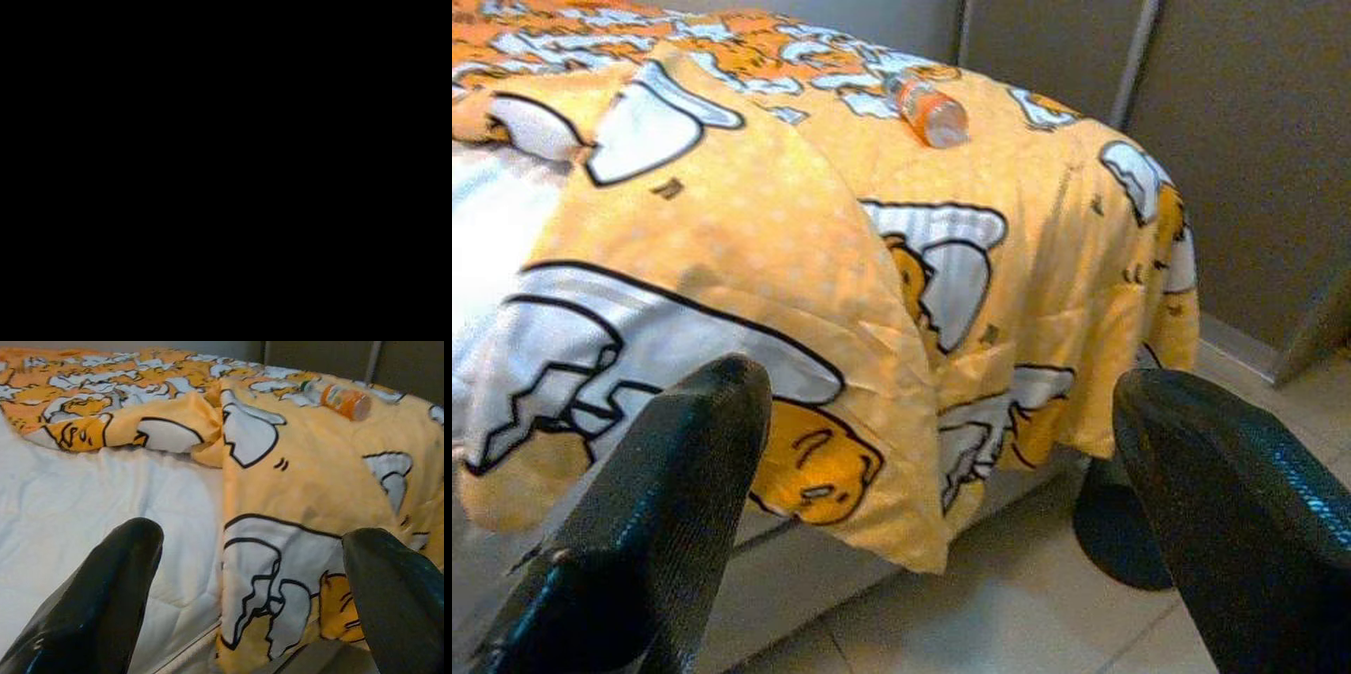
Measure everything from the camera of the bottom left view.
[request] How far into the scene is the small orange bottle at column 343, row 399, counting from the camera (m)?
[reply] 0.652
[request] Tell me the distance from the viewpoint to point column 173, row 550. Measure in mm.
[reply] 362
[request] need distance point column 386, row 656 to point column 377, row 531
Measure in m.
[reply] 0.033
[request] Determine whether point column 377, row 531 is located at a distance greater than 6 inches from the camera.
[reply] No
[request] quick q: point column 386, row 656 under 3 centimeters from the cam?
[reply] No
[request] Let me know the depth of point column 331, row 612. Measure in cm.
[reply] 49.1
